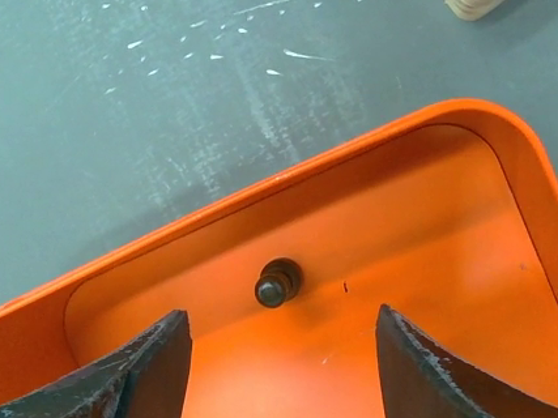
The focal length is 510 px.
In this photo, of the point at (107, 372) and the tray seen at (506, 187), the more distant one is the tray seen at (506, 187).
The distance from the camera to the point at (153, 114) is 20.4 cm.
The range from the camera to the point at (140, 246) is 14.4 cm.
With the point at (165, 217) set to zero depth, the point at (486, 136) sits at -3.3 cm.
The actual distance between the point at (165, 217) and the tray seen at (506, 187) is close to 12.8 cm.
